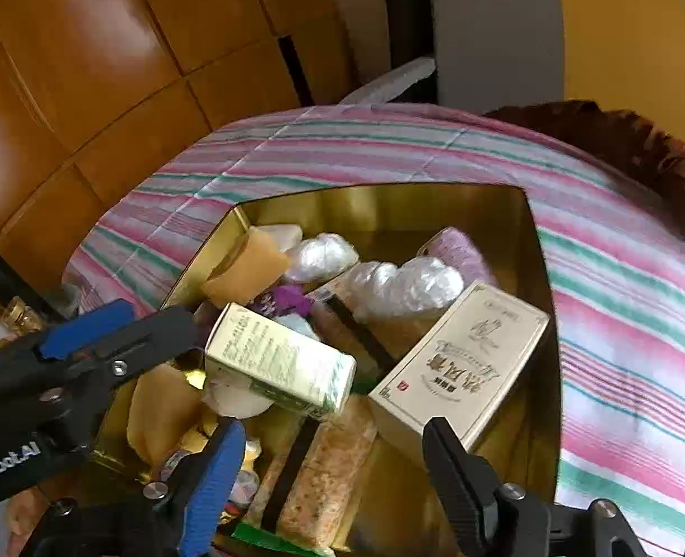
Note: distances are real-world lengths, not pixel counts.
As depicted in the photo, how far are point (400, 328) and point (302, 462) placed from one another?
96 mm

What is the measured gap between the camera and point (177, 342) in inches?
4.68

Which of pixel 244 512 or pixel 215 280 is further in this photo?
pixel 215 280

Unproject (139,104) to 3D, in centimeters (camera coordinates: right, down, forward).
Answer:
(-51.9, -48.4, 70.8)

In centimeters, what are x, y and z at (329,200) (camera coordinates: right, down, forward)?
(-1.2, -7.2, 31.4)

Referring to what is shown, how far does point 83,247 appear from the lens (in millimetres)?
570

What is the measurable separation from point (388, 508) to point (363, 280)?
137 millimetres

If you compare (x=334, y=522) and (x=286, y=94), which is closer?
(x=334, y=522)

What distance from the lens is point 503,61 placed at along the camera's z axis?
718 mm

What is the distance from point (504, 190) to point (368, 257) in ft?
0.431

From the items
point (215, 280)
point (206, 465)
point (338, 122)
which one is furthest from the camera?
point (338, 122)

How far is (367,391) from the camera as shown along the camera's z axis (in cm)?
19.3

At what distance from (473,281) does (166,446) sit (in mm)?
226

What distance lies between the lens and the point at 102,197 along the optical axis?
2.316ft

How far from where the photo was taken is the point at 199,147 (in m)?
0.718

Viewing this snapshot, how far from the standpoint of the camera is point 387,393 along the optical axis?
152 millimetres

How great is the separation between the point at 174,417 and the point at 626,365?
308 millimetres

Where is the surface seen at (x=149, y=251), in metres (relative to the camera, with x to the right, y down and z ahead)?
(-0.276, -0.048, 0.440)

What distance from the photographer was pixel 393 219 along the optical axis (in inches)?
12.12

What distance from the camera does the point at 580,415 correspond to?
0.163 m

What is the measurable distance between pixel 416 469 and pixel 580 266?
0.209 m

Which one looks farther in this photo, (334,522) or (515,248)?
(515,248)

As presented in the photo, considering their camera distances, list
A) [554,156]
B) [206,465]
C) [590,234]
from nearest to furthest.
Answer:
[206,465], [590,234], [554,156]
